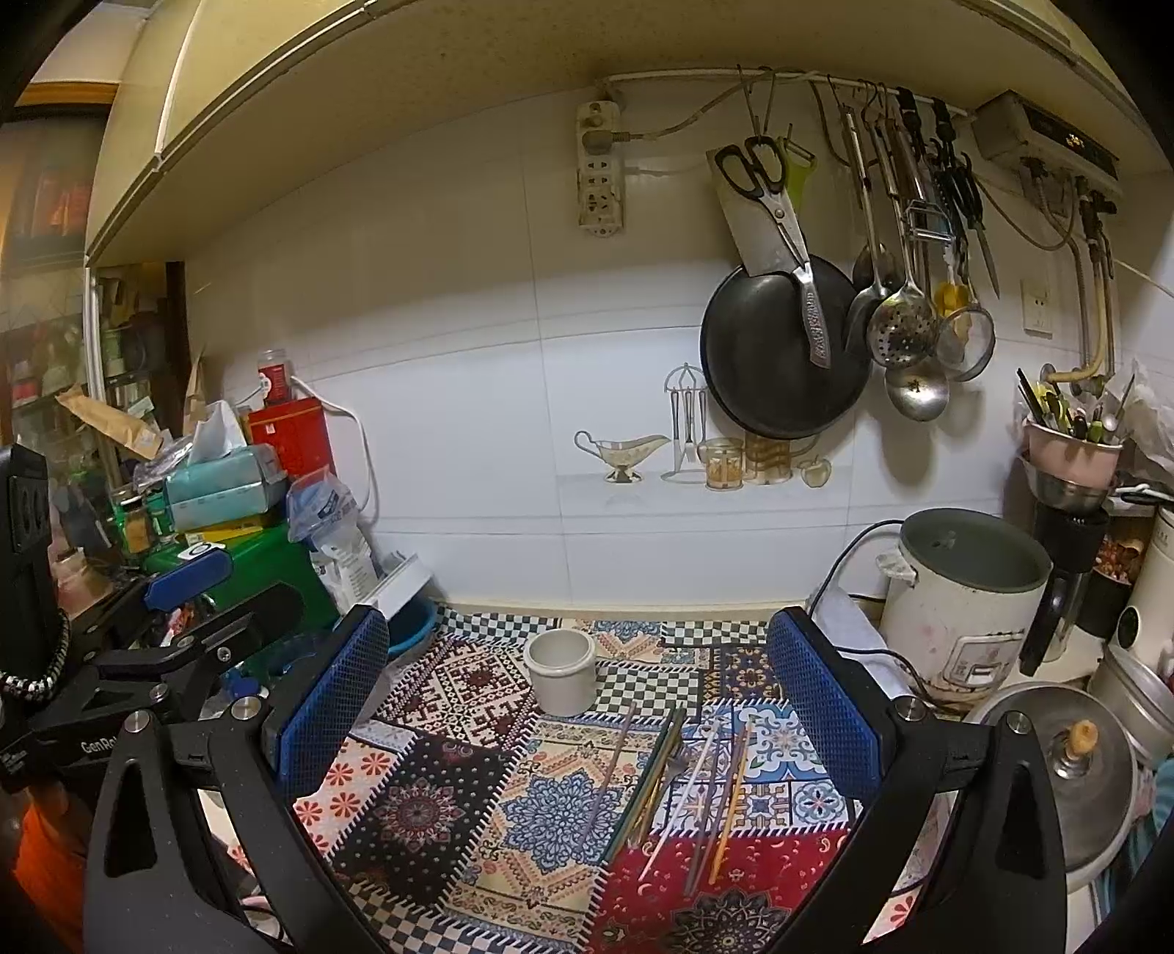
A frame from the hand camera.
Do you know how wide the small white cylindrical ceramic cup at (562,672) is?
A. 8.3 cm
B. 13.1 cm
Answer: A
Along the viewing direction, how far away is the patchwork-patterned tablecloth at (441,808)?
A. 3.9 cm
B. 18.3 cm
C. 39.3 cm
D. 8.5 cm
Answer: C
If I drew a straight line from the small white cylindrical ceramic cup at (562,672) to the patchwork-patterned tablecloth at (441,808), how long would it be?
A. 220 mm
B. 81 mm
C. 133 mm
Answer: A
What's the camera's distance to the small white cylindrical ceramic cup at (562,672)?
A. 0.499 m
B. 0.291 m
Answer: A
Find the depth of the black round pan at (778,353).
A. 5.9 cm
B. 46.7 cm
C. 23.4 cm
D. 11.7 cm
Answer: B
